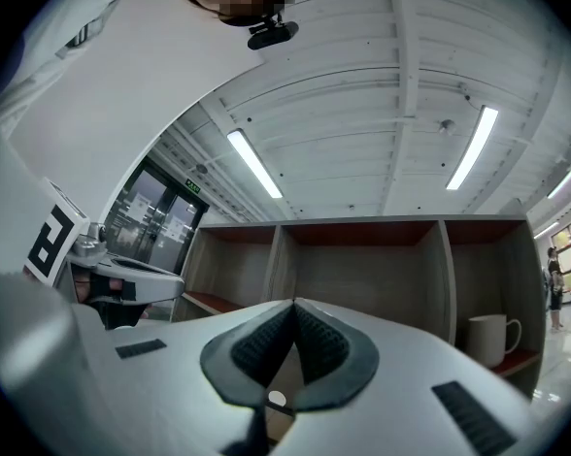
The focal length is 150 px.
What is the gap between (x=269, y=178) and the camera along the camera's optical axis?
1.90 m

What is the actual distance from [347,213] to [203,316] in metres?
3.12

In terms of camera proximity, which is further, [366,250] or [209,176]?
[209,176]

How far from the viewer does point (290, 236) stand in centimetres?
34.4

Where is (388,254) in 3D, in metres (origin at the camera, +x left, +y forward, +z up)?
(-0.249, 0.303, -0.065)

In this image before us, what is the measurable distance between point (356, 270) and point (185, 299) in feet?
1.65

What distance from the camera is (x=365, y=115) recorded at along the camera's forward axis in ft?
4.11

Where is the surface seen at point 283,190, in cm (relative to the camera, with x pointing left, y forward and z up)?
(5.1, 279.8, 72.9)

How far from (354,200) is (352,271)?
8.585 ft

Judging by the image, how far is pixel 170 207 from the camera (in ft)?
8.72

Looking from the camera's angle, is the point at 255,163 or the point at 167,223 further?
the point at 167,223

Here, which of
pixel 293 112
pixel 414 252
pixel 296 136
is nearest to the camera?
pixel 414 252

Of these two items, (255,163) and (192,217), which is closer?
(255,163)

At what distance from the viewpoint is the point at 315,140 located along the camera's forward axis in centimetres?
170.6

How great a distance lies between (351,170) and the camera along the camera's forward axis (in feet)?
6.55

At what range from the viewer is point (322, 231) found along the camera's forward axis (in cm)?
30.1

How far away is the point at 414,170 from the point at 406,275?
90.47 inches

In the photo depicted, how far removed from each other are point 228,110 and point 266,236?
1.98 metres

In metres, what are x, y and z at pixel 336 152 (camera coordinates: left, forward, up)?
(-0.689, 1.803, 1.037)

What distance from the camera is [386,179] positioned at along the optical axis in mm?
1960

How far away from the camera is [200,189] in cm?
262.7

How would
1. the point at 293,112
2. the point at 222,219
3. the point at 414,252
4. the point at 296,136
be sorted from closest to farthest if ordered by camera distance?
1. the point at 414,252
2. the point at 293,112
3. the point at 296,136
4. the point at 222,219

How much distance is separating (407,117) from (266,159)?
6.285ft
